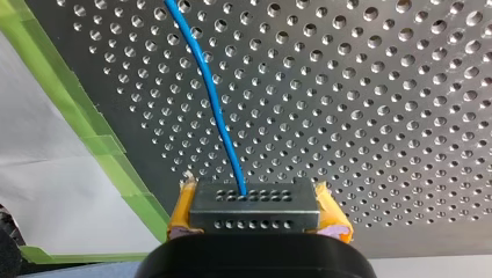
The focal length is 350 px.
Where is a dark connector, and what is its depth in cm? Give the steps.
Location: (255, 203)
Endpoints: (192, 203), (317, 203)
Apparent size = 317 - 192 = 125 px
Actual size: about 4.0 cm
Depth = focal length * actual size / apparent size = 350 * 4.0 / 125 = 11.2 cm
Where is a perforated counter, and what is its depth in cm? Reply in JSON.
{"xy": [376, 116], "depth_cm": 28.4}
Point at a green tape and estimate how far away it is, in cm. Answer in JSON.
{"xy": [74, 116], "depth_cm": 34.1}
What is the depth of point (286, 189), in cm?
11.6
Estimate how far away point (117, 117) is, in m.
0.33
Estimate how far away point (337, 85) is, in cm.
27.3
